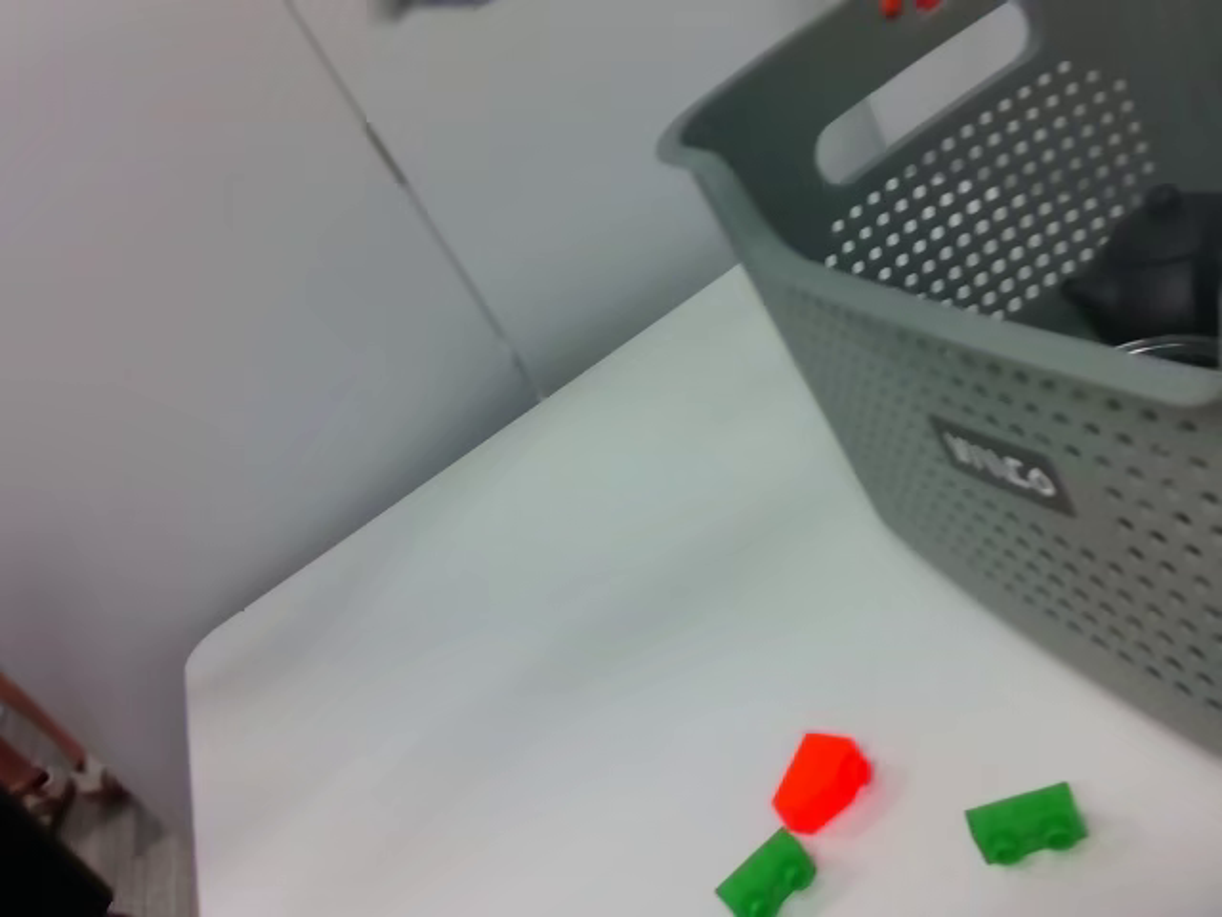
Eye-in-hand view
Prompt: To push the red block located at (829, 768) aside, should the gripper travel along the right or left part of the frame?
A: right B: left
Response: A

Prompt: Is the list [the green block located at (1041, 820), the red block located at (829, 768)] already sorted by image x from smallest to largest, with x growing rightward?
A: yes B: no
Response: B

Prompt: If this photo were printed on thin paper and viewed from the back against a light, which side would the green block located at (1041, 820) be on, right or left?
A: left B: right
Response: A

